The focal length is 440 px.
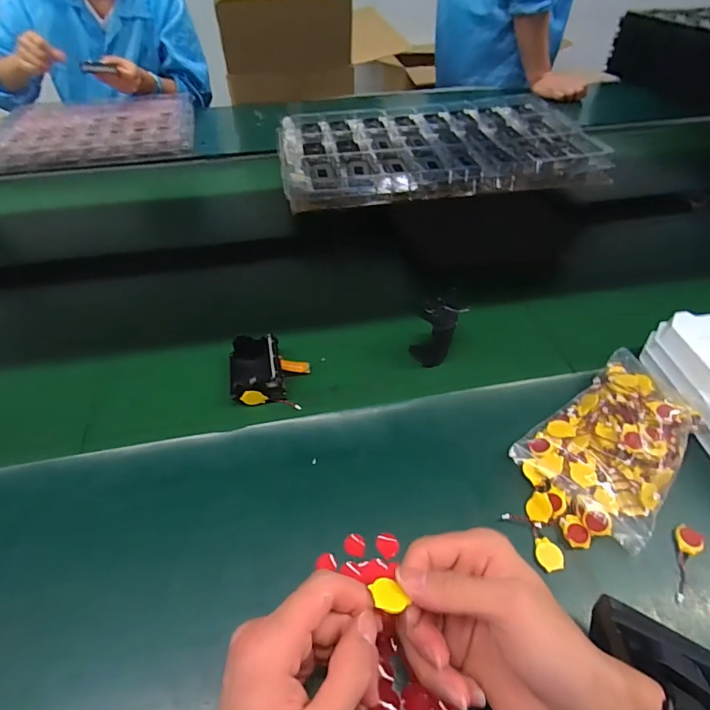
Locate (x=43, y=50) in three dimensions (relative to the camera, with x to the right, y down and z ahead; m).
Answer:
(-0.599, -0.584, 0.842)

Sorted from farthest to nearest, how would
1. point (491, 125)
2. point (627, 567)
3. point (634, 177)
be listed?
1. point (634, 177)
2. point (491, 125)
3. point (627, 567)

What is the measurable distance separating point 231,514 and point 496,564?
217 millimetres

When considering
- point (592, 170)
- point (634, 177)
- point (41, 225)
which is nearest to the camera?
point (592, 170)

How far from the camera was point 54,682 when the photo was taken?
29.7cm

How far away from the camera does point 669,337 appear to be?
441 millimetres

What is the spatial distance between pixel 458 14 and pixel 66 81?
96.7 centimetres

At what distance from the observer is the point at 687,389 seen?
1.360 feet

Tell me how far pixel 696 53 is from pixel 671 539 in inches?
50.17

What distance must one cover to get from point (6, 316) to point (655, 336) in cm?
79.6

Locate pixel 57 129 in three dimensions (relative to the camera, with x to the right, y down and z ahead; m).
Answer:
(-0.580, -0.439, 0.855)

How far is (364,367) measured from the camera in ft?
1.57

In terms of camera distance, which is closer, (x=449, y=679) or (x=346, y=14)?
(x=449, y=679)

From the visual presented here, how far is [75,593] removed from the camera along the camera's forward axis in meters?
0.33

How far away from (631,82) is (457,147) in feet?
2.83

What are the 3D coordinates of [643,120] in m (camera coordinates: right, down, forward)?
(0.797, -0.650, 1.214)

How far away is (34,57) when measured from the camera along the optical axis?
0.84 meters

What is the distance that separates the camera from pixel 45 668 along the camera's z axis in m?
0.30

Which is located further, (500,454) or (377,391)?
(377,391)

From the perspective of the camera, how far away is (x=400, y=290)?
605 millimetres

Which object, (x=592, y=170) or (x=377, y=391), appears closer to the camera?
(x=377, y=391)

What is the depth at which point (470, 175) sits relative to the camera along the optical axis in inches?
25.56

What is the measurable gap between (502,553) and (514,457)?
0.14 m
